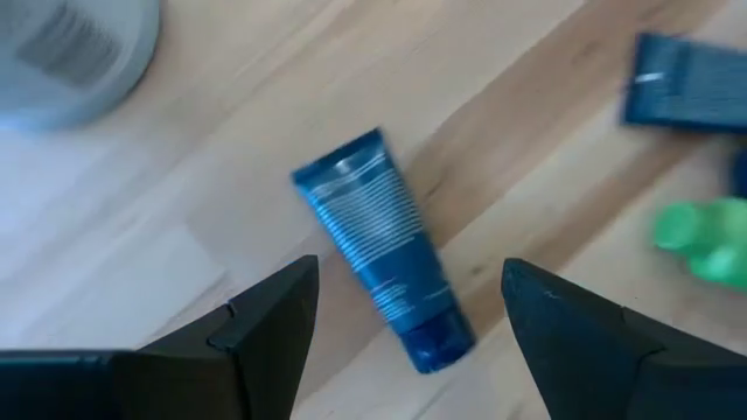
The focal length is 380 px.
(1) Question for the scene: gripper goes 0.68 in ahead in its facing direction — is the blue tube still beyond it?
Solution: Yes.
